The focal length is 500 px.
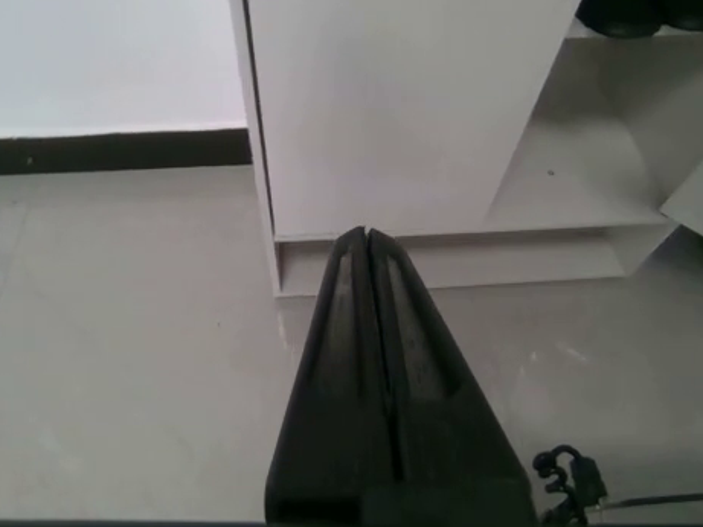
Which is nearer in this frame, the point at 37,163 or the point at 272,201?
the point at 272,201

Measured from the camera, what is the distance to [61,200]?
69.8cm

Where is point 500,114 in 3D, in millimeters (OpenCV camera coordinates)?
(127, -128, 437)

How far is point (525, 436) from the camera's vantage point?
1.874 feet

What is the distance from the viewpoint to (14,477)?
0.497 metres

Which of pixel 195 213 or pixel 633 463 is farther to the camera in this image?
pixel 195 213

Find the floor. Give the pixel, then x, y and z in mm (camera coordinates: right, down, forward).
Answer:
(69,337), at (-347, 91, 588)

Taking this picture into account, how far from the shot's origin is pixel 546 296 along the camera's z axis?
68.3cm

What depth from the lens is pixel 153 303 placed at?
24.54 inches

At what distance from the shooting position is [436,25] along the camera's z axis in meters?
0.361

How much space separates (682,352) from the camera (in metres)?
0.651

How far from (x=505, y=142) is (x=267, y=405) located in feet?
1.236

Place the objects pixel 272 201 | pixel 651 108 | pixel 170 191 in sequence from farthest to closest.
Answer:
pixel 170 191, pixel 651 108, pixel 272 201

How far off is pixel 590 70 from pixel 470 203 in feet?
1.057

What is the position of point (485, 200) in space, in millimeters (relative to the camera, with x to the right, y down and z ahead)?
(138, -66, 528)

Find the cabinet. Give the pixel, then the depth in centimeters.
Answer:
(452, 261), 67.7 centimeters

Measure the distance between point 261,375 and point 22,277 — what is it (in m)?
0.347

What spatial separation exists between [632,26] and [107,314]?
0.631 metres

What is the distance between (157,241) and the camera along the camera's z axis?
0.676 metres
